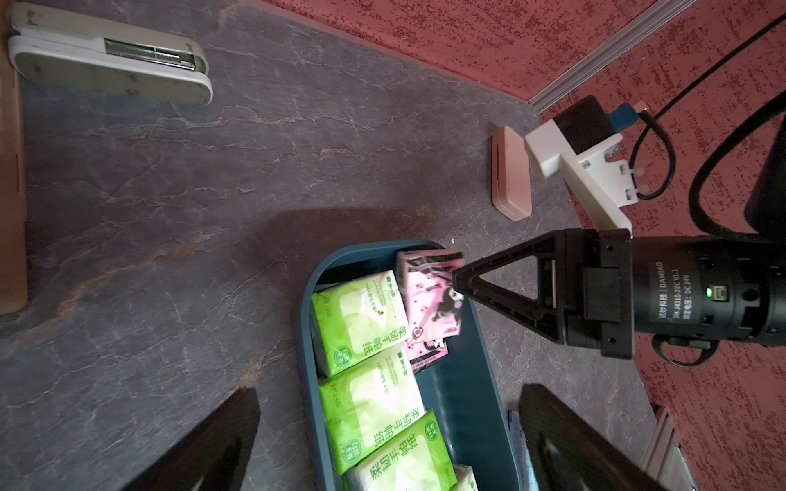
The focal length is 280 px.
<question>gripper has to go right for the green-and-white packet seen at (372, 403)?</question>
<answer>no</answer>
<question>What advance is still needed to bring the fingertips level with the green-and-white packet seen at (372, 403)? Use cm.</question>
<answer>~6.0 cm</answer>
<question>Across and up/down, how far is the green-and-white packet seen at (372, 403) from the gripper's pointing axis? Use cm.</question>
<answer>left by 1.2 cm, down by 8.9 cm</answer>
